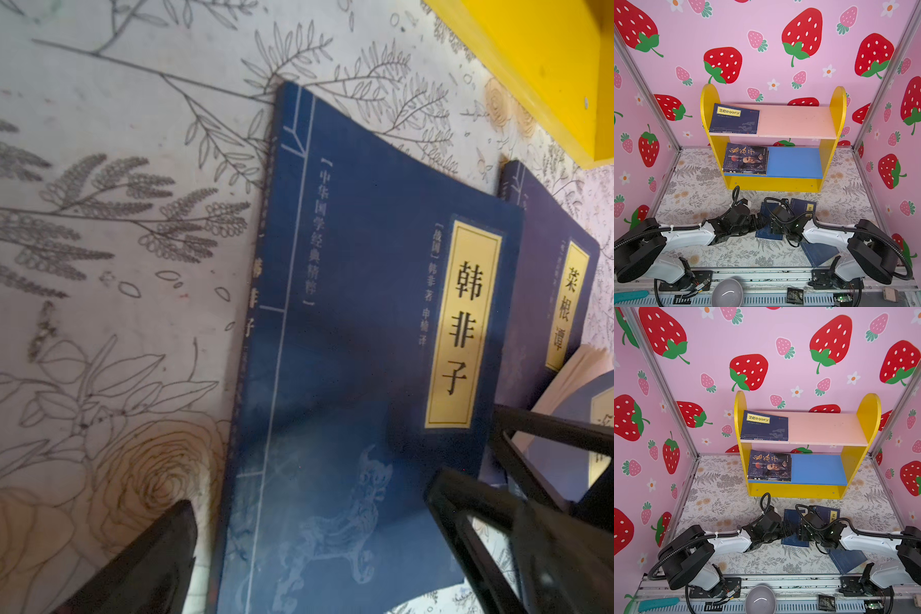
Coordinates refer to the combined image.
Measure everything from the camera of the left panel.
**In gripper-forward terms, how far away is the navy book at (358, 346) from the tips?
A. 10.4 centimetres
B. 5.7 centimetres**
B

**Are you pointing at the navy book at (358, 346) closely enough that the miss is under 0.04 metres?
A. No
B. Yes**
B

